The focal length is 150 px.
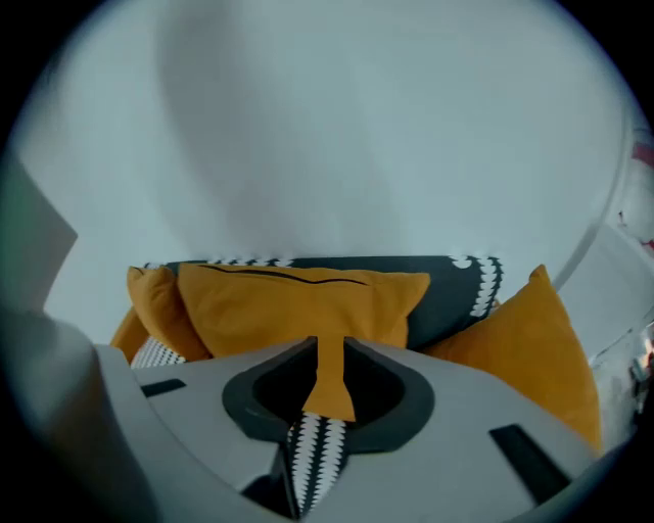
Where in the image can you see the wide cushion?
(297,301)

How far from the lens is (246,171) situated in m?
0.24

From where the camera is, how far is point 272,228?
321 millimetres

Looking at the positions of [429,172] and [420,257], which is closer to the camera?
[429,172]

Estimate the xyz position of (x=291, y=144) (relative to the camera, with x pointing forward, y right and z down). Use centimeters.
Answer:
(20.5, -5.8, -18.3)

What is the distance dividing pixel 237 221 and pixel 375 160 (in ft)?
1.02

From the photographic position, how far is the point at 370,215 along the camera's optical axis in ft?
0.89

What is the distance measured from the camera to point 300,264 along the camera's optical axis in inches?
13.84

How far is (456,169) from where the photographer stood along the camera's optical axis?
18.5 cm

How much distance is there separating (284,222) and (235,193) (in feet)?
0.39

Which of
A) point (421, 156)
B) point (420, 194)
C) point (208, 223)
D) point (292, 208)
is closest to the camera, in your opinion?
point (421, 156)

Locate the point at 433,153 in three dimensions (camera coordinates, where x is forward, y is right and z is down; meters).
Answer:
(0.180, 0.161, -0.164)

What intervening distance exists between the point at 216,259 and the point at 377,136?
52.5cm

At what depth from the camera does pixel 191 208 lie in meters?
0.31

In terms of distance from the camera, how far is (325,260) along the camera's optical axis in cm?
34.4

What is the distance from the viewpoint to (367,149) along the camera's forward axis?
7.78 inches

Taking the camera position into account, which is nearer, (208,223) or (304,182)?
(304,182)

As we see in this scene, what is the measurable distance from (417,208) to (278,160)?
254mm
